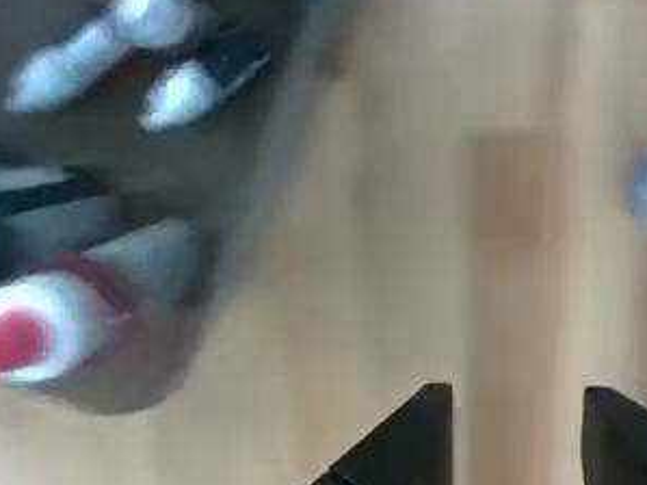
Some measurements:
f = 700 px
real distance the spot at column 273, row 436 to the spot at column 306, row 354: 1.6in
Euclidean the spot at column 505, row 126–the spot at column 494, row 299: 2.7in
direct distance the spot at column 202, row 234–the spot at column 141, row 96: 2.2in
